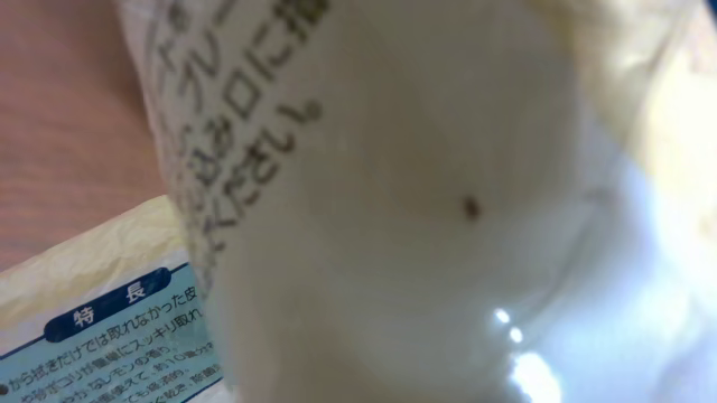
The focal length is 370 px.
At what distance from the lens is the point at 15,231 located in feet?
0.870

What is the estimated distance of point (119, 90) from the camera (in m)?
0.303

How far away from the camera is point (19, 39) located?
27.3cm

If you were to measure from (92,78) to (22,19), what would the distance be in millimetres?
57

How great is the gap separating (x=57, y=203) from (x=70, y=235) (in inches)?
1.05

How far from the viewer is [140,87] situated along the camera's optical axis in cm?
31.0

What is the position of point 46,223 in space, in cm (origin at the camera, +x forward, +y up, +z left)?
(27.4, -1.6, 23.9)

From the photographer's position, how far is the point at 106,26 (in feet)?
0.986

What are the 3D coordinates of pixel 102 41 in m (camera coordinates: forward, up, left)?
(0.298, 0.133, 0.214)

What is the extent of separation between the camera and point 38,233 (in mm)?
271

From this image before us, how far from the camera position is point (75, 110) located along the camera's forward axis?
0.287m

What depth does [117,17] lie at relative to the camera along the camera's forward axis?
304 mm

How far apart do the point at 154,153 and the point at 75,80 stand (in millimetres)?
79

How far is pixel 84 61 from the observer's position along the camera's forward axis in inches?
11.49

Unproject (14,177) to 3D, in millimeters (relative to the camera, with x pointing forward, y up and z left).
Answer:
(267, 18, 257)
